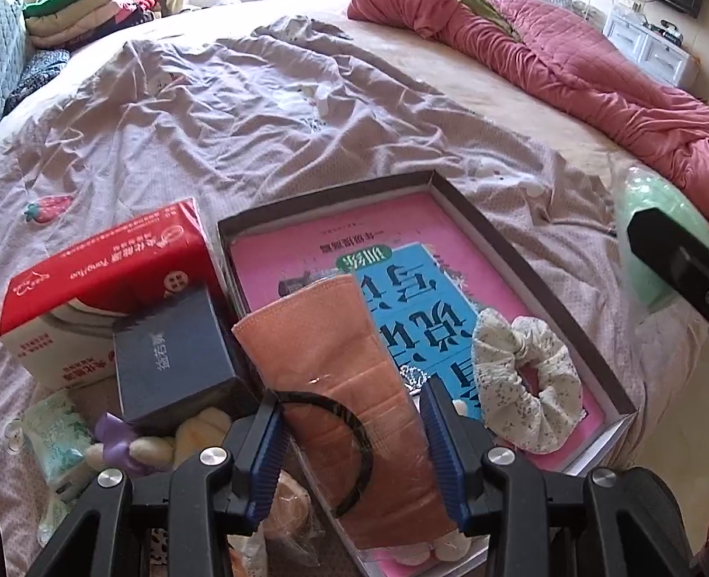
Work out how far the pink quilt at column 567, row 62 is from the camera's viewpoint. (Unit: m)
0.601m, roughly.
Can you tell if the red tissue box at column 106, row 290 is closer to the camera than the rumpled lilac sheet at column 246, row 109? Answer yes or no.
yes
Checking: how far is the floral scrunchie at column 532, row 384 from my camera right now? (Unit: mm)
Roughly 237mm from the viewpoint.
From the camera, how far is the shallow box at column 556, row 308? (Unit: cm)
Around 26.5cm.
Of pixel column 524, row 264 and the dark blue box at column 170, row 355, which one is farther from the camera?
Pixel column 524, row 264 is deeper.
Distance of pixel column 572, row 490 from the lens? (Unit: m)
Around 0.063m.
